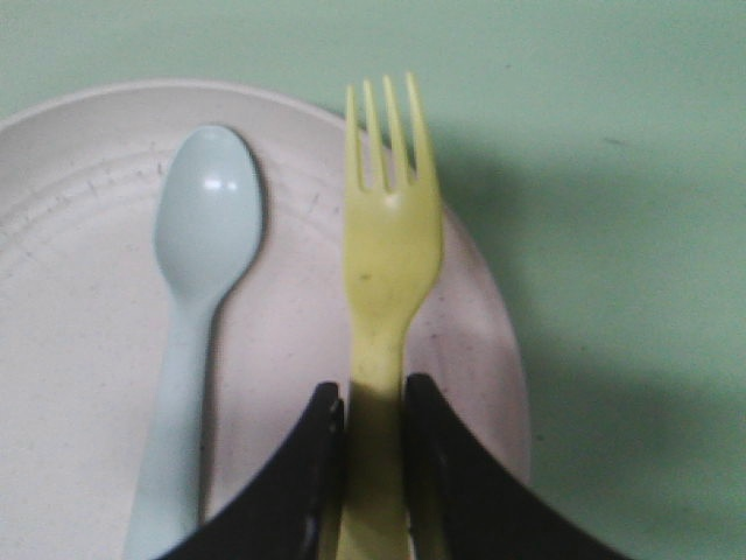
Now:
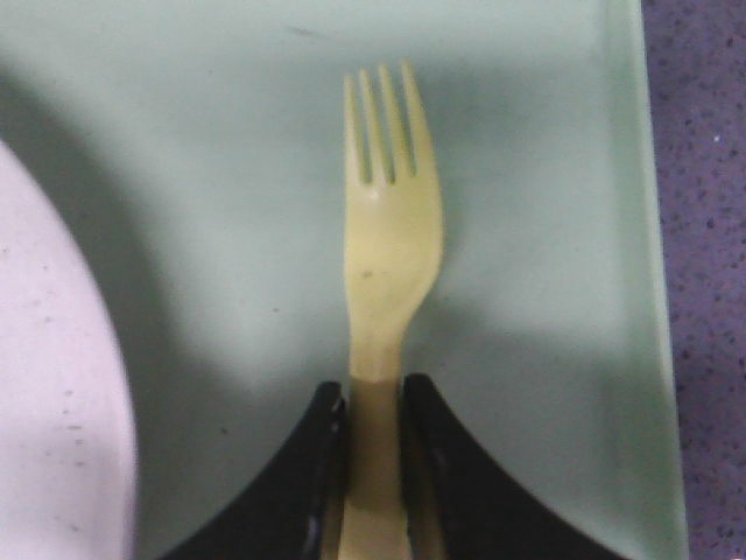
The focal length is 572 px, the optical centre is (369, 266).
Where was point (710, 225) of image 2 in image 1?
out of view
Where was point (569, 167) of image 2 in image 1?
out of view
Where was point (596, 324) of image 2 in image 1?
out of view
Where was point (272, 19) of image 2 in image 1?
[590, 127]
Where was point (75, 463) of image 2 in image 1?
hidden
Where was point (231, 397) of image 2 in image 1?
[553, 408]
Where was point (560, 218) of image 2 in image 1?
out of view
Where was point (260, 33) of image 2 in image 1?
[581, 136]
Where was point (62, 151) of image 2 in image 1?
hidden
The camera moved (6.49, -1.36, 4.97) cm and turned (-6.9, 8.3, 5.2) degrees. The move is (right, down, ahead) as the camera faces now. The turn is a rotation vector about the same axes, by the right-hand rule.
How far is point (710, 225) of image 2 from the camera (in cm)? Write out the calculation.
In image 1: out of view, so can't triangulate
Depth: about 15.6 cm
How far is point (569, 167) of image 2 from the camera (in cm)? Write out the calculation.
In image 1: out of view, so can't triangulate
Depth: about 15.1 cm
